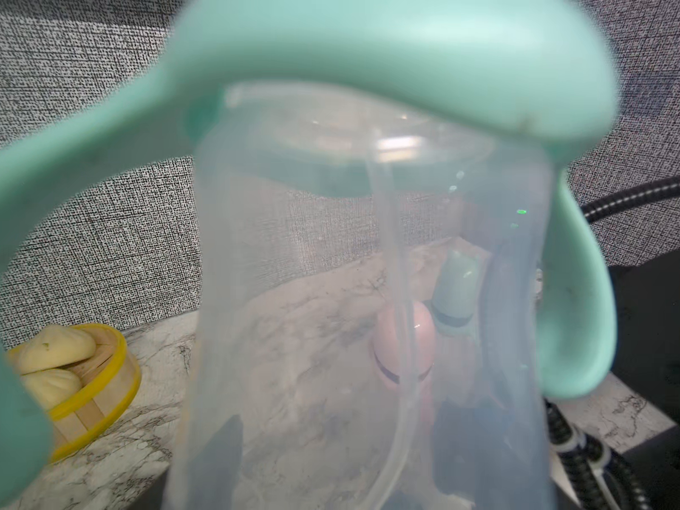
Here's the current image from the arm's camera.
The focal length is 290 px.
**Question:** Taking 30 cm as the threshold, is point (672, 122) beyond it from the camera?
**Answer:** Yes.

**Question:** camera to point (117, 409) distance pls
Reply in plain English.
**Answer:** Looking through the camera, point (117, 409) is about 36.7 cm away.

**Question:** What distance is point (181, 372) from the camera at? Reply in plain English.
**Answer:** The z-distance from the camera to point (181, 372) is 42.4 cm.

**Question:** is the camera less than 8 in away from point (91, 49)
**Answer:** No.

